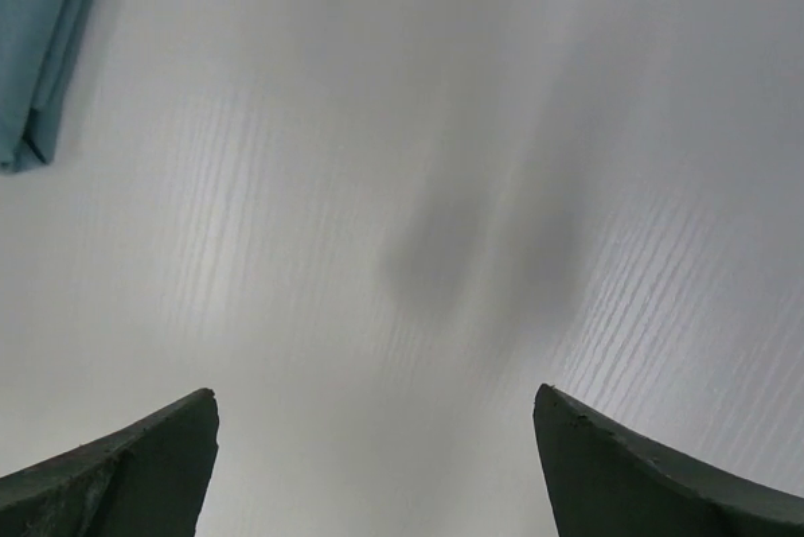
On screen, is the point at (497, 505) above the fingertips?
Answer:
no
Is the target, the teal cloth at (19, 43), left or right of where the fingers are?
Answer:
left
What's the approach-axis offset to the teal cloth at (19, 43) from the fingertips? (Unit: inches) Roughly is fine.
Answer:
6 in
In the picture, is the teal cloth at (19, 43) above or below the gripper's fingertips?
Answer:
above
